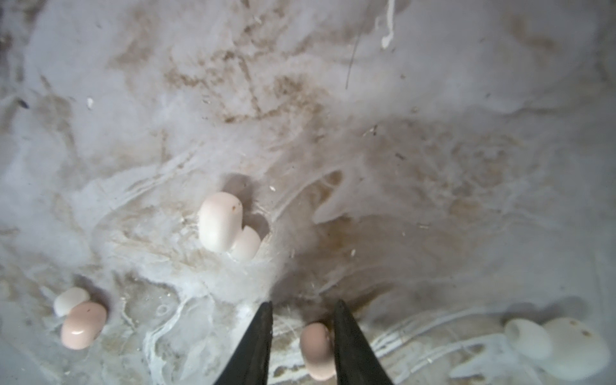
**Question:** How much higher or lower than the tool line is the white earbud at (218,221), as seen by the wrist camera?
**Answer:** Up 1.8 in

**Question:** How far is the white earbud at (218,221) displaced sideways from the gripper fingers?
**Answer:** Left 1.1 in

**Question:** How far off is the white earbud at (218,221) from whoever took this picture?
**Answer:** 3.0 in

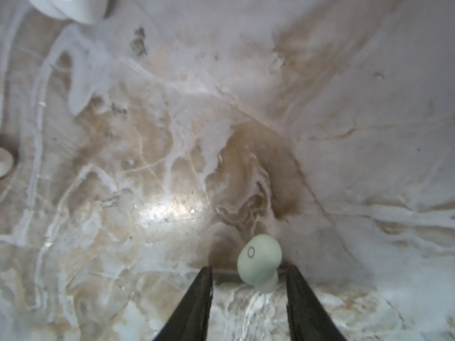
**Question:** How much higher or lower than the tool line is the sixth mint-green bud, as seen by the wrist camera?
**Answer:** Up 0.5 in

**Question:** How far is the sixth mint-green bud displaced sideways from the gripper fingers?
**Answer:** Right 0.2 in

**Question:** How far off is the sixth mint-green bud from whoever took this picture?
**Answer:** 3.5 in

